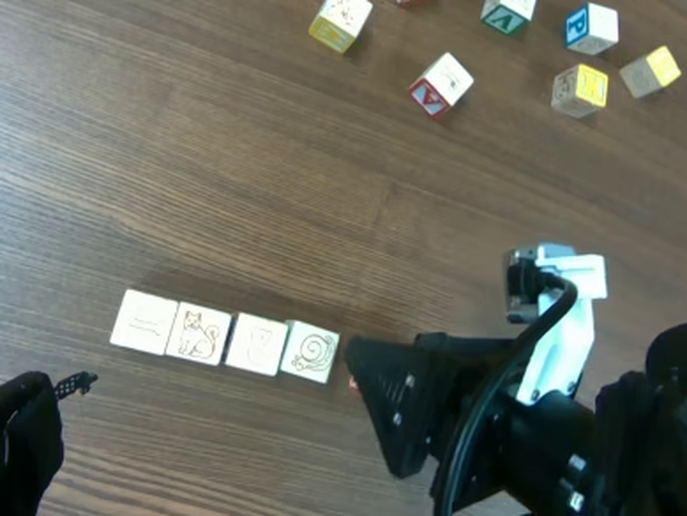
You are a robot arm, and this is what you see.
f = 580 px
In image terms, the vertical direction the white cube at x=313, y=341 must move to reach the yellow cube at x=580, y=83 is up.
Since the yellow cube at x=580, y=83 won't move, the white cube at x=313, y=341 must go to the right in the image to meet it.
